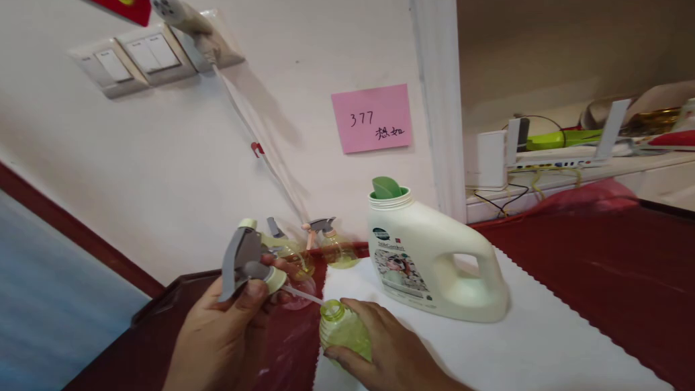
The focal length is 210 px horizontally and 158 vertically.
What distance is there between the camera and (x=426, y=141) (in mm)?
437

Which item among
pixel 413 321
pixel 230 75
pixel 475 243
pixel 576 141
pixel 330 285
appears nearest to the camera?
pixel 475 243

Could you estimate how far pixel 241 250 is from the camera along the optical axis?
182 millimetres

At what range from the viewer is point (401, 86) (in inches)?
15.51

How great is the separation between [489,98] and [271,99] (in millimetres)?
712

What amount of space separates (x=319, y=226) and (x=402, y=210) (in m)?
0.229

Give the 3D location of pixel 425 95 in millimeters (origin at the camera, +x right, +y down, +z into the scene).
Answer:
(141, -237, 396)

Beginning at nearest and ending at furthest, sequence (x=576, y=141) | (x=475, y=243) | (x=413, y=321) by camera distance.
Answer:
(x=475, y=243) < (x=413, y=321) < (x=576, y=141)

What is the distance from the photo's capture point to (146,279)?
0.602m

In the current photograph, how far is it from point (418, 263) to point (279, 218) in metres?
0.358

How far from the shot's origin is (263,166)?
45.6 cm

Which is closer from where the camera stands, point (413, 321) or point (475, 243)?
point (475, 243)

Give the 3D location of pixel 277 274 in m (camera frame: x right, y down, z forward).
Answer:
(-0.065, 0.098, 0.191)

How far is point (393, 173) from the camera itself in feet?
1.543

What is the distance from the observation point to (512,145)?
0.574 metres

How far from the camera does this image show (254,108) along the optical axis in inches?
15.77

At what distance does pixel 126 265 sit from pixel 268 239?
70.0 cm

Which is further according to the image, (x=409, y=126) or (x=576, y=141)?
(x=576, y=141)

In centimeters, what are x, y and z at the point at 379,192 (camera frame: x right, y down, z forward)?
(4.1, -0.4, 27.2)

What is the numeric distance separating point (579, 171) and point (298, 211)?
2.266 ft

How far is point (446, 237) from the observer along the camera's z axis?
0.811 ft

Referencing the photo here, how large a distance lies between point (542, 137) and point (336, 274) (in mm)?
873

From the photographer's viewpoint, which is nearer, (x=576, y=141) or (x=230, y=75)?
(x=230, y=75)
